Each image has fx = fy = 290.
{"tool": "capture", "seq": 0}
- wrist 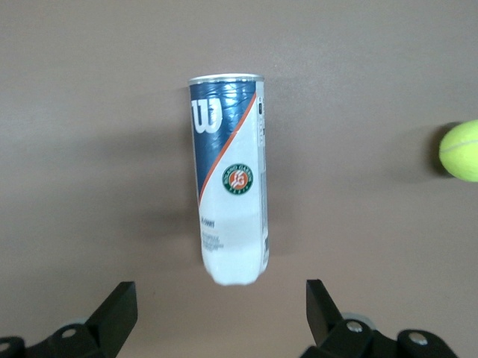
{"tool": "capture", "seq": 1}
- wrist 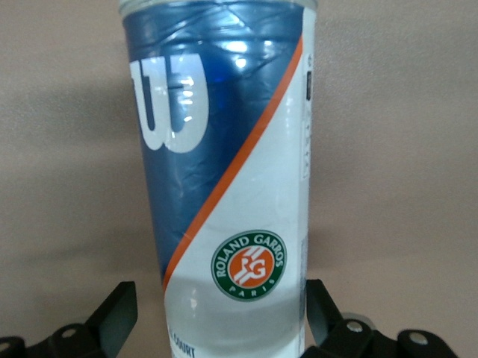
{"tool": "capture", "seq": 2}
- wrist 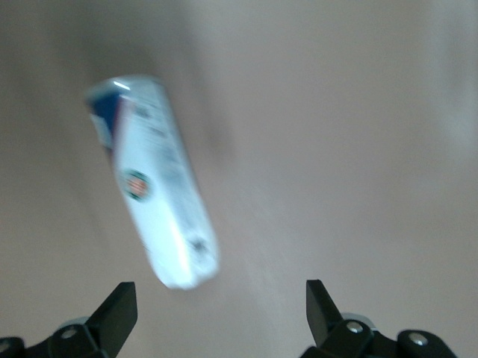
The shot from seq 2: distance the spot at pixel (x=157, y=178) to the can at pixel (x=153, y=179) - 0.5 cm.
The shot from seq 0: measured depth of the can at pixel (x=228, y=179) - 27.3 cm.
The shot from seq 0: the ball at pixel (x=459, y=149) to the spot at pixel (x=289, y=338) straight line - 31.3 cm.
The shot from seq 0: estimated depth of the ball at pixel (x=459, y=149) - 29.6 cm.
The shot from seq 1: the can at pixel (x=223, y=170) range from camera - 9.5 cm.
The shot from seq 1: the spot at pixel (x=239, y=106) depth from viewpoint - 9.0 cm.
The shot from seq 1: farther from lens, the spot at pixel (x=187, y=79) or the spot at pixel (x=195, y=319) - The spot at pixel (x=195, y=319).
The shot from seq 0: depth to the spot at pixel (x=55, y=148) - 32.9 cm.
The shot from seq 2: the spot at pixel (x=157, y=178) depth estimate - 28.7 cm.
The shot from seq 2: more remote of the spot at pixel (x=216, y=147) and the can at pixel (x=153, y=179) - The spot at pixel (x=216, y=147).
